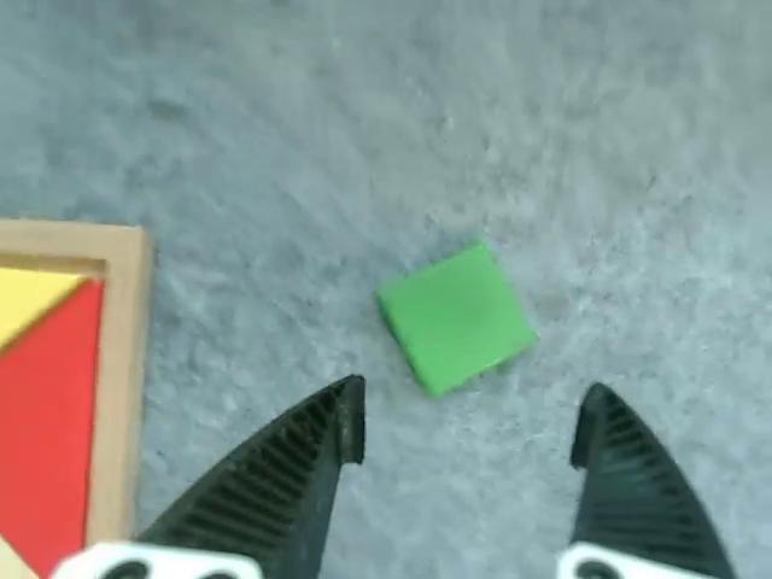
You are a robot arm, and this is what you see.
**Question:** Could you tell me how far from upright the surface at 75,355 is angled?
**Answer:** 88 deg.

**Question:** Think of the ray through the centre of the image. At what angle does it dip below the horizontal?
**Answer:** 88 deg.

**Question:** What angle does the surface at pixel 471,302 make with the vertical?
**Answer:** 88 deg.

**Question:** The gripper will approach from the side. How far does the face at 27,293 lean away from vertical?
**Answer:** 90 deg.

